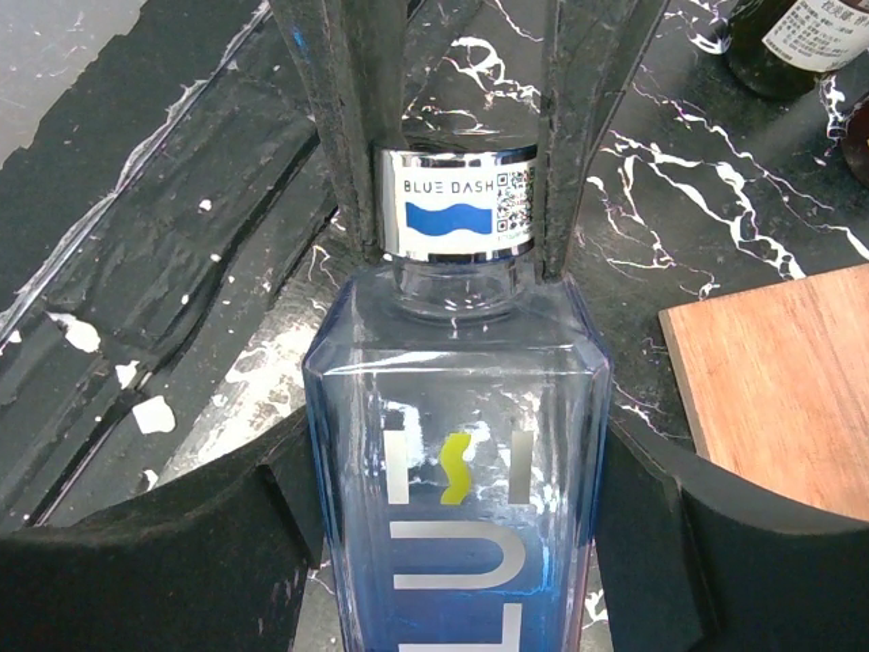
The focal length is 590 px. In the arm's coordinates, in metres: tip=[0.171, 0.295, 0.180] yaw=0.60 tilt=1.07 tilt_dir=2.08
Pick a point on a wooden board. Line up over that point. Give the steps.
Wooden board: pixel (858, 374)
Where the gripper would land: (462, 407)
Offset right in the image ~ 0.252 m
Offset up in the image ~ 0.028 m
Image right, in the arm's axes = (cos(yaw), sin(yaw)) = (cos(0.60), sin(0.60)) = (0.825, 0.565)
Image up, in the arm's axes = (-sin(yaw), cos(yaw)) = (-0.565, 0.825)
Move = offset right * image right + offset up * image up = 0.252 * (0.825, 0.565) + 0.028 * (-0.565, 0.825) = (0.192, 0.165) m
New position = tip + move = (0.171, 0.295) + (0.192, 0.165) = (0.363, 0.460) m
Length of the move = sqrt(0.192**2 + 0.165**2) = 0.253 m
Already lined up (within 0.02 m)? 0.253 >= 0.02, so no
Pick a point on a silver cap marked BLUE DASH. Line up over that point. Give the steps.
Silver cap marked BLUE DASH: pixel (454, 193)
Where the gripper would land: (462, 407)
Offset right in the image ~ -0.008 m
Offset up in the image ~ 0.036 m
Image right, in the arm's axes = (cos(yaw), sin(yaw)) = (cos(0.60), sin(0.60)) = (0.825, 0.565)
Image up, in the arm's axes = (-sin(yaw), cos(yaw)) = (-0.565, 0.825)
Move = offset right * image right + offset up * image up = -0.008 * (0.825, 0.565) + 0.036 * (-0.565, 0.825) = (-0.027, 0.025) m
New position = tip + move = (0.171, 0.295) + (-0.027, 0.025) = (0.144, 0.320) m
Length of the move = sqrt((-0.027)**2 + 0.025**2) = 0.037 m
Already lined up (within 0.02 m)? 0.037 >= 0.02, so no
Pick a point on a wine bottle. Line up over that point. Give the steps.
Wine bottle: pixel (797, 40)
Where the gripper would land: (462, 407)
Offset right in the image ~ 0.204 m
Offset up in the image ~ 0.207 m
Image right, in the arm's axes = (cos(yaw), sin(yaw)) = (cos(0.60), sin(0.60)) = (0.825, 0.565)
Image up, in the arm's axes = (-sin(yaw), cos(yaw)) = (-0.565, 0.825)
Move = offset right * image right + offset up * image up = 0.204 * (0.825, 0.565) + 0.207 * (-0.565, 0.825) = (0.051, 0.286) m
New position = tip + move = (0.171, 0.295) + (0.051, 0.286) = (0.222, 0.581) m
Length of the move = sqrt(0.051**2 + 0.286**2) = 0.291 m
Already lined up (within 0.02 m)? 0.291 >= 0.02, so no
